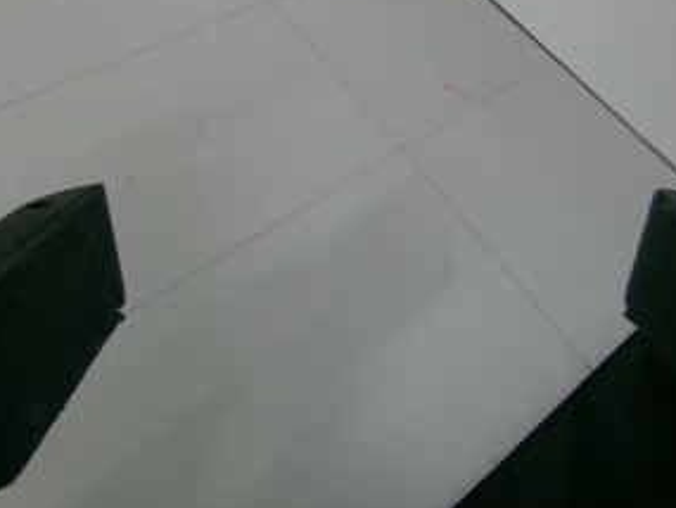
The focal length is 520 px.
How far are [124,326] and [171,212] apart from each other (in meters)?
0.04

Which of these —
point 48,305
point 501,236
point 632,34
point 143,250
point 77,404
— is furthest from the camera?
point 632,34

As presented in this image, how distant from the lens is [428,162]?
202 millimetres

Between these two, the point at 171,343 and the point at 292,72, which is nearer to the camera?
the point at 171,343

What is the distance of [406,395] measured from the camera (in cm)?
16.4

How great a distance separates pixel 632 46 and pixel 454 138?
4.63 inches

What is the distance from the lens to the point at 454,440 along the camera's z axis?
161 mm

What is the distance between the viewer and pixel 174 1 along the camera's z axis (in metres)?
0.21

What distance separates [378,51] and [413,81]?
0.069 feet

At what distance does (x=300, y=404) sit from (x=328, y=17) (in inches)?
6.43

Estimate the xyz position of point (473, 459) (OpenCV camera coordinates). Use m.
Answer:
(0.042, 0.064, 0.160)

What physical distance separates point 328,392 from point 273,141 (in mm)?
94

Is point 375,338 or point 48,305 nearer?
point 48,305

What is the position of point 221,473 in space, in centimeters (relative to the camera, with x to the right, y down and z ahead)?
(-3.3, 6.2, 14.6)

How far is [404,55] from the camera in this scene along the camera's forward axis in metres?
0.22

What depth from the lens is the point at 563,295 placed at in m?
0.19

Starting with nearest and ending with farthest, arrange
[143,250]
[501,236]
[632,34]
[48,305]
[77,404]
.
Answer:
[48,305] < [77,404] < [143,250] < [501,236] < [632,34]

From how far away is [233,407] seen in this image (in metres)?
0.15

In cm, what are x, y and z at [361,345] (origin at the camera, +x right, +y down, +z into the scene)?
(0.8, 3.0, 16.8)

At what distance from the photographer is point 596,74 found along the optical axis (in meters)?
0.24

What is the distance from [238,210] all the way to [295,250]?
0.081ft

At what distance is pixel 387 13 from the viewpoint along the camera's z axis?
231 millimetres

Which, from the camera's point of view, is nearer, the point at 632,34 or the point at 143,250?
the point at 143,250
